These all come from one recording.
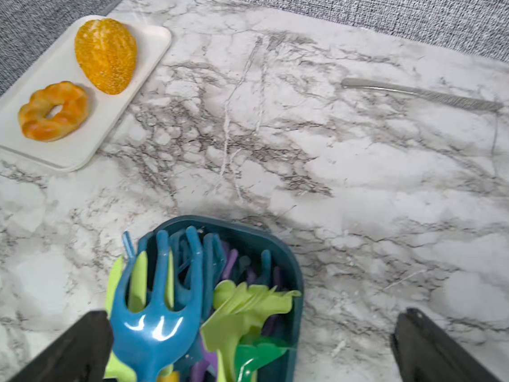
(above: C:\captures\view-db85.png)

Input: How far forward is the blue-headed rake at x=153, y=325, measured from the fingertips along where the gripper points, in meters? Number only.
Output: 0.089
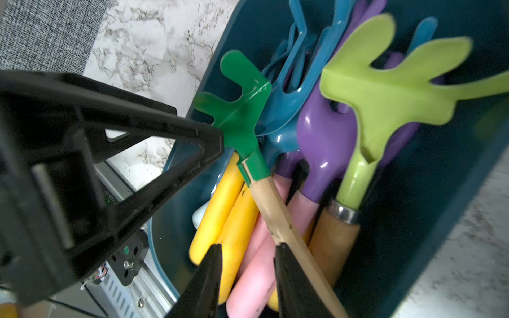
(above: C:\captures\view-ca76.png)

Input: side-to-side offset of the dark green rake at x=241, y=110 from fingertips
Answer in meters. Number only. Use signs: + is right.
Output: -0.005
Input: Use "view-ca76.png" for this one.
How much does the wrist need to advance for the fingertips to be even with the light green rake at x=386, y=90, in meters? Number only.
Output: 0.036
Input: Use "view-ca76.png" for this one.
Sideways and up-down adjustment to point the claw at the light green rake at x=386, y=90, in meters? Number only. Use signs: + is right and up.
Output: 0.073, 0.074
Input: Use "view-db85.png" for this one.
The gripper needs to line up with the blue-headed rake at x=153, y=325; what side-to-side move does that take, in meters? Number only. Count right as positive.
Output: -0.076
